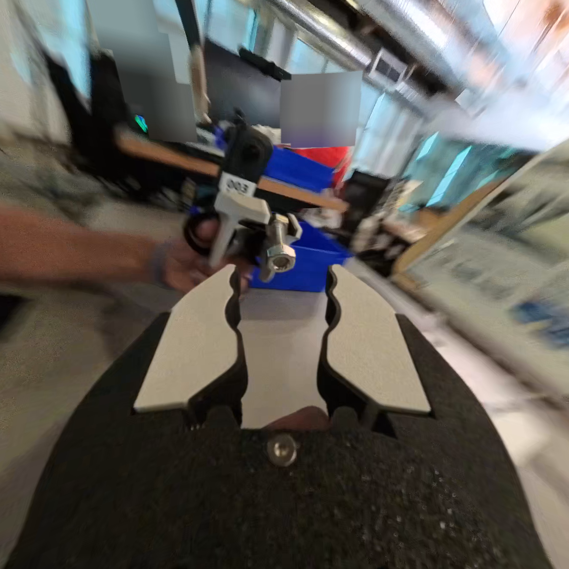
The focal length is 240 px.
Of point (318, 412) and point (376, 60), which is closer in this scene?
point (318, 412)

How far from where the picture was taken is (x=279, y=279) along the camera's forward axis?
46.1cm

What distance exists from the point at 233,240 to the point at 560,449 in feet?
1.889

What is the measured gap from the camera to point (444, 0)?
2522 millimetres

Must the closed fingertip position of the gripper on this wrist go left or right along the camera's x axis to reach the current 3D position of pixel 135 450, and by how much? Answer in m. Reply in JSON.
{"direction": "left", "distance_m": 0.032}

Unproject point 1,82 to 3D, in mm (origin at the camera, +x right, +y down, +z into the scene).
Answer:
(-3542, -2531, 2992)

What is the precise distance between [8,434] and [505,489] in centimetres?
27.7

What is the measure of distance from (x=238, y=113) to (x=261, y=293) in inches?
150.66

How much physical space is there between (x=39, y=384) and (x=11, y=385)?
0.017 meters

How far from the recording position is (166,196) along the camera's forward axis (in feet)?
4.792

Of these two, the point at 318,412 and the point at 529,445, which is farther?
the point at 529,445

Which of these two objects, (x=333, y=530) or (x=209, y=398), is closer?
(x=333, y=530)

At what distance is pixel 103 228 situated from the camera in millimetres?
461

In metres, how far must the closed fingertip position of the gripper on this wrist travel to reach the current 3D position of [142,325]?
0.237

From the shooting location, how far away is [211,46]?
9.472 feet

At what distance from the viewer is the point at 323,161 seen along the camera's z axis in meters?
1.142

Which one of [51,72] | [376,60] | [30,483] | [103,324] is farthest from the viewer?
[376,60]

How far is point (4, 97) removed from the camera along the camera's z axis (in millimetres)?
3057

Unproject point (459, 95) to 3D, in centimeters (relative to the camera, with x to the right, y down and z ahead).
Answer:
(303.4, -327.6, 413.9)

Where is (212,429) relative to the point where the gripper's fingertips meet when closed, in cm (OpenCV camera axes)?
(-1.6, 4.2, -9.0)

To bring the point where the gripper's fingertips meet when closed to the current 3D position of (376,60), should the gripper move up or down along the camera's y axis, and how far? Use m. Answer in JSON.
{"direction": "up", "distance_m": 3.851}

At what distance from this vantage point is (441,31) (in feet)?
9.900

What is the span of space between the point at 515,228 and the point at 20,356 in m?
0.598

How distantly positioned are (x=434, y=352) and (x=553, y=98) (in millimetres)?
5690

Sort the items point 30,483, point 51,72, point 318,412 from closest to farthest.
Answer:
point 30,483, point 318,412, point 51,72

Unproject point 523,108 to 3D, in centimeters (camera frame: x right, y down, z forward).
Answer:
(395.8, -292.1, 395.8)

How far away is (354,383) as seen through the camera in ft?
0.219
